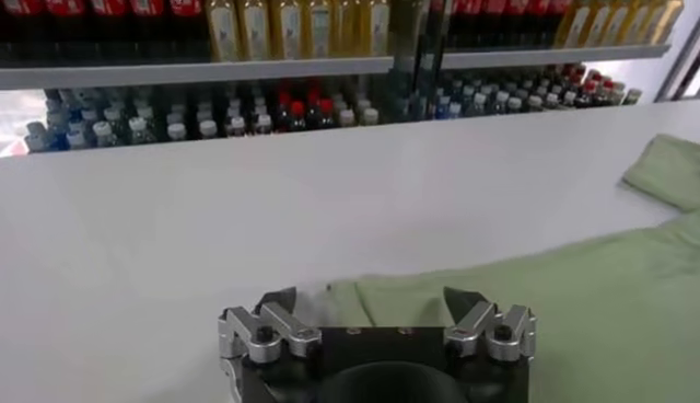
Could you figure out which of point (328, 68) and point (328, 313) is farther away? point (328, 68)
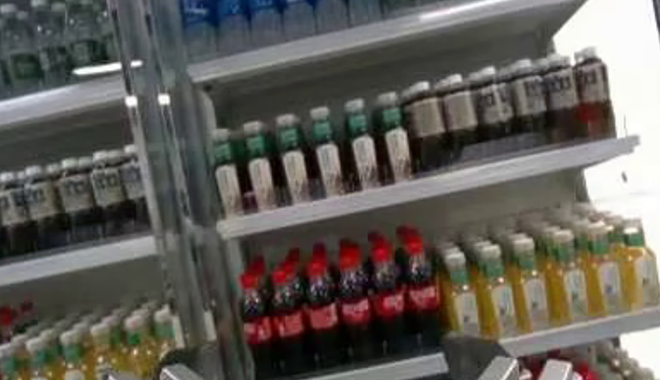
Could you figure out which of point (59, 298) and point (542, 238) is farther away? point (59, 298)
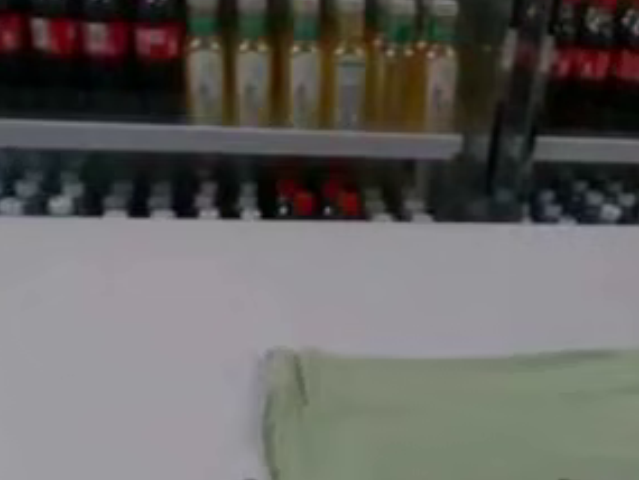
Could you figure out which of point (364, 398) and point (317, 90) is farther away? point (317, 90)
